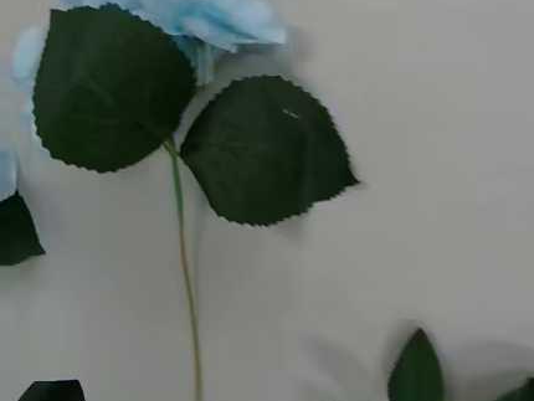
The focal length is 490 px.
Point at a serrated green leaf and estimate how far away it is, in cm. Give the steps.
Position in the image: (108, 86)
Edge pixels: (39, 73), (185, 106)
Size in the image = sqrt((185 - 39)^2 + (106 - 73)^2) = 150 px
True size ≈ 8.1 cm
Depth = focal length * true size / size in the image = 490 * 8.1 / 150 = 26.5 cm
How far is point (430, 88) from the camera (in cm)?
26.7
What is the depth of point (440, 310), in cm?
28.5
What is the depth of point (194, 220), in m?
0.342
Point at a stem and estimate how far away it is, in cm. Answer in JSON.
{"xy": [179, 196], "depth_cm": 34.3}
